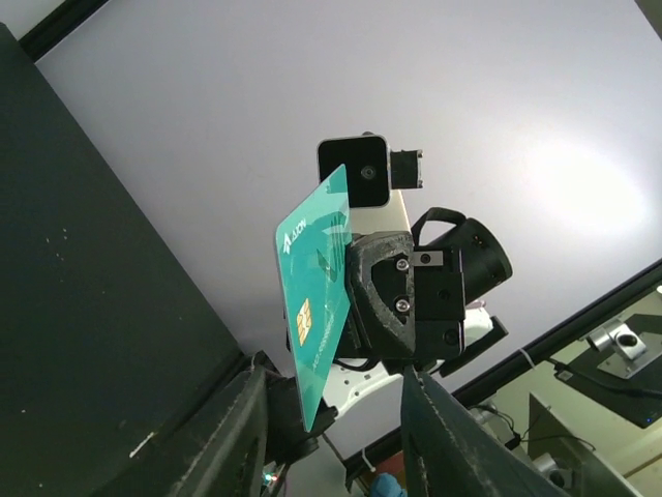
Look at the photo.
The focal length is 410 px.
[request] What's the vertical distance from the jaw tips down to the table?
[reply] 0.285 m.
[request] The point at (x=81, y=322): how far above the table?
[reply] 0.000 m.
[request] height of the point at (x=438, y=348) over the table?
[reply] 0.307 m.
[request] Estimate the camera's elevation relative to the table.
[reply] 0.315 m.
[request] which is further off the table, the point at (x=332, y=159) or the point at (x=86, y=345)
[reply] The point at (x=332, y=159).
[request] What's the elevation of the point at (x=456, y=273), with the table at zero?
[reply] 0.338 m.
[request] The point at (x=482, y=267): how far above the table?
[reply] 0.362 m.
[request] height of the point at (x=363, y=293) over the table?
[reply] 0.297 m.
